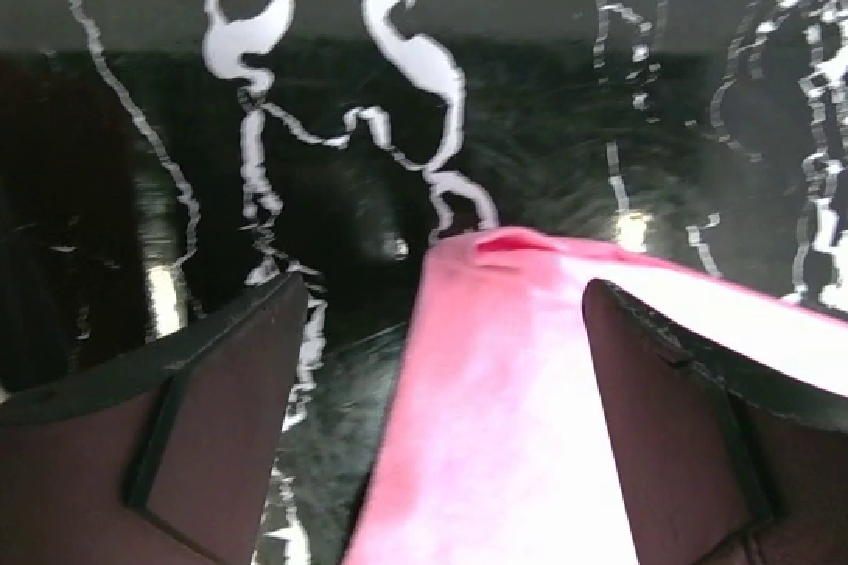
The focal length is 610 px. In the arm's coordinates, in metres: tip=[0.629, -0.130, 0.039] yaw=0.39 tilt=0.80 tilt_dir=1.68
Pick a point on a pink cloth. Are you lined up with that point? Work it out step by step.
Pink cloth: pixel (497, 480)
Going straight down, the gripper lands at: (427, 278)
Error right in the picture ≈ 0.023 m
Error up in the picture ≈ -0.062 m
Picture right, in the arm's axes = (cos(yaw), sin(yaw)) = (cos(0.39), sin(0.39)) = (0.925, 0.380)
Picture up, in the arm's axes = (-sin(yaw), cos(yaw)) = (-0.380, 0.925)
Move = error right × picture right + error up × picture up = 0.023 × (0.925, 0.380) + (-0.062) × (-0.380, 0.925) = (0.045, -0.049) m
Target = tip + move = (0.629, -0.130) + (0.045, -0.049) = (0.674, -0.179) m
Distance to move = √(0.045² + (-0.049)²) = 0.067 m
Lined up (within 0.02 m)? 0.067 ≥ 0.02, so no
